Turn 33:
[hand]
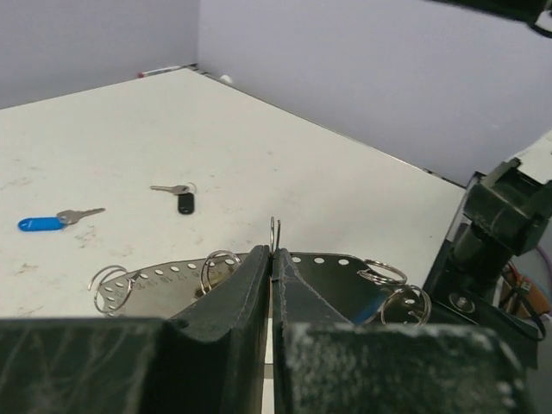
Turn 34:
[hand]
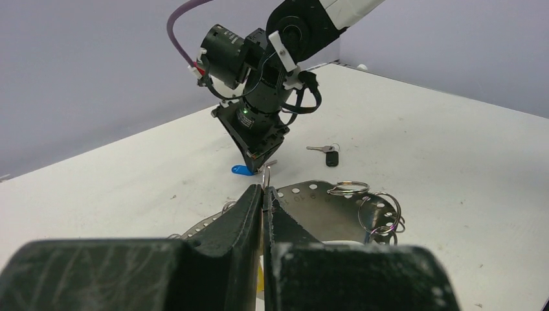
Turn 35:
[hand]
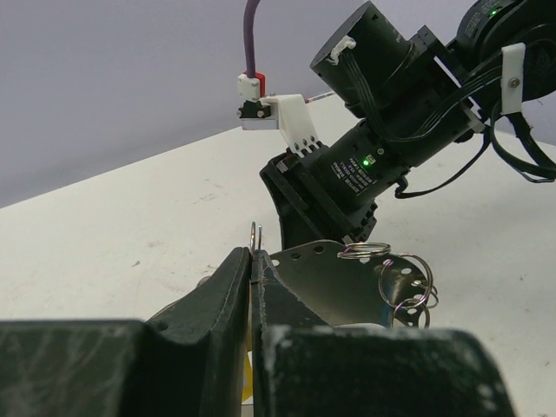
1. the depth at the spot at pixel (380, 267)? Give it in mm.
152 millimetres
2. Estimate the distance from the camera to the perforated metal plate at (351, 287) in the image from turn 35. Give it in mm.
155 millimetres
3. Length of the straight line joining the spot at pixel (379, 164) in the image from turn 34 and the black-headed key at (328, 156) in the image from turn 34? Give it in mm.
87 millimetres
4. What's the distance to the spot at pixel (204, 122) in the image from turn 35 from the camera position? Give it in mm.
791 millimetres
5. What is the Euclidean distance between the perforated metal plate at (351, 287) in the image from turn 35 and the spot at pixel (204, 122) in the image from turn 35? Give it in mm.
696 millimetres
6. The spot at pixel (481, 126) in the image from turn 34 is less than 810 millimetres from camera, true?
Yes
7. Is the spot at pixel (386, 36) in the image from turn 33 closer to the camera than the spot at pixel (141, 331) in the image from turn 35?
No
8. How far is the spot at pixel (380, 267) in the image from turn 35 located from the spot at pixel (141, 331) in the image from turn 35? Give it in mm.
128 millimetres
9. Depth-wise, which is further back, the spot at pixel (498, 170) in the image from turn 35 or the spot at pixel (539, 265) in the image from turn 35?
The spot at pixel (498, 170) in the image from turn 35
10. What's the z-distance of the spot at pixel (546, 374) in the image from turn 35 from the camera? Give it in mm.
311 millimetres
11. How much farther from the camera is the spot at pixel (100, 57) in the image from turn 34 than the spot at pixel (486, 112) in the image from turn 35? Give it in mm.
343 millimetres
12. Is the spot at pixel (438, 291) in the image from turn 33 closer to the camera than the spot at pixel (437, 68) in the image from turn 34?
Yes
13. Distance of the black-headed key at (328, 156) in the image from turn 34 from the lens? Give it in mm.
502 millimetres
